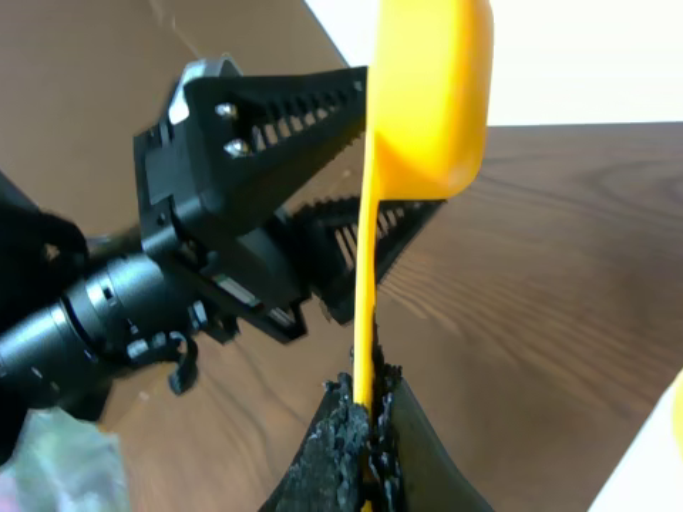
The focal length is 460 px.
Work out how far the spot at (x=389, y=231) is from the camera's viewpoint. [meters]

roughly 0.216 m

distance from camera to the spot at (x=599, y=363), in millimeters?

roughly 391 mm

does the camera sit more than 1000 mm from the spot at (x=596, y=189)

no

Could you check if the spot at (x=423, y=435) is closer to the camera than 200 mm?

yes

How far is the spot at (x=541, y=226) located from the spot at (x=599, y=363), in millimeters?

roughly 195 mm

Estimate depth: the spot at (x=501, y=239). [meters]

roughly 0.563 m

